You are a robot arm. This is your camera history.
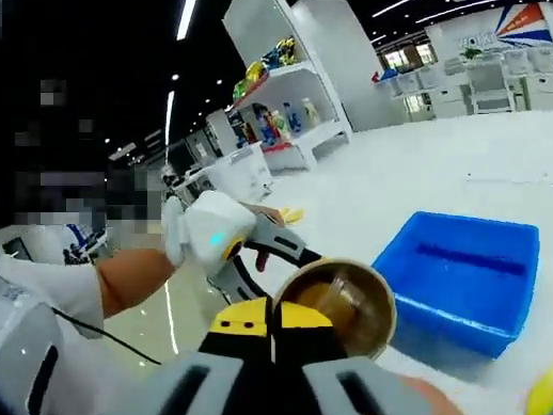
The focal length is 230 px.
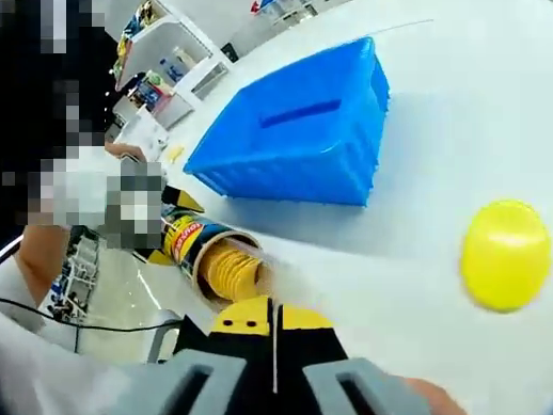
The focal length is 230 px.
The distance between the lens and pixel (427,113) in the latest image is 17.0cm.
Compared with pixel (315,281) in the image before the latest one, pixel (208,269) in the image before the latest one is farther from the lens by 4.9cm.
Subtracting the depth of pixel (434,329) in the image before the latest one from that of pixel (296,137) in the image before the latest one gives 90.4cm.
